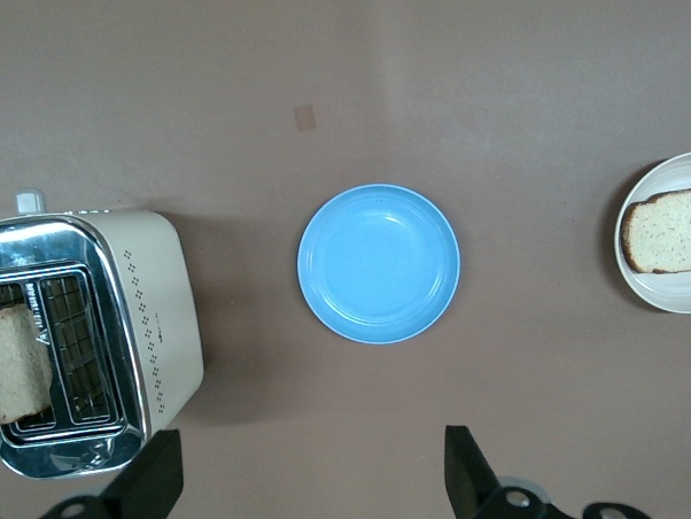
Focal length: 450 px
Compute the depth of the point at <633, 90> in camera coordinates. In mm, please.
approximately 537 millimetres
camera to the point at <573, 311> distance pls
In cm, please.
approximately 57.3 centimetres
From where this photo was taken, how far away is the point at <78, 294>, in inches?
approximately 16.3 inches
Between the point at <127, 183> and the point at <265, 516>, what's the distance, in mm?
approximately 489 millimetres
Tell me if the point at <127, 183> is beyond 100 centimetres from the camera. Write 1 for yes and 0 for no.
0
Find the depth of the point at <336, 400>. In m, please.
approximately 0.592 metres
